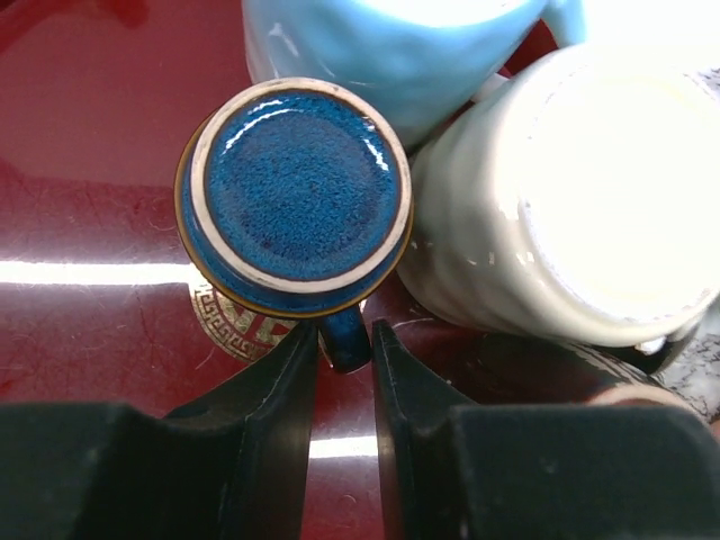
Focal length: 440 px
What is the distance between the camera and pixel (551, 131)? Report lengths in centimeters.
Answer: 10.9 cm or so.
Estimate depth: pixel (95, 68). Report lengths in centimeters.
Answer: Pixel (95, 68) sits about 16.4 cm away.
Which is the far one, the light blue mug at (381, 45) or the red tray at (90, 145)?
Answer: The more distant is the red tray.
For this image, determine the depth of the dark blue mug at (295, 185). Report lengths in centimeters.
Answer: Looks like 9.9 cm.
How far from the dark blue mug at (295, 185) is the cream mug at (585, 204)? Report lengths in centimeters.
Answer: 7.3 cm
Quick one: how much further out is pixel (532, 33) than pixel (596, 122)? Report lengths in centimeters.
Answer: Around 6.8 cm deeper.
